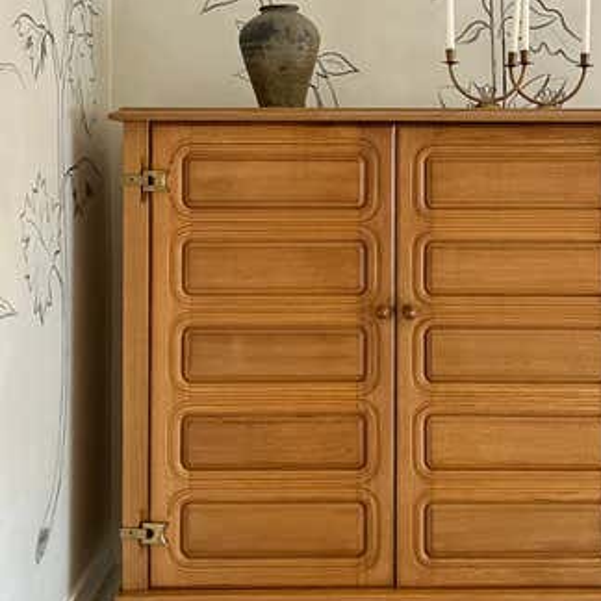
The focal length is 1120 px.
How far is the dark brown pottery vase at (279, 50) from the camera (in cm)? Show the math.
Edges: (279, 4), (279, 108)
Actual size ~ 21.8 cm
Size in pixels = 108 - 4 = 104 px
Distance from the camera = focal length * actual size / size in pixels = 1120 * 21.8 / 104 = 234.8 cm
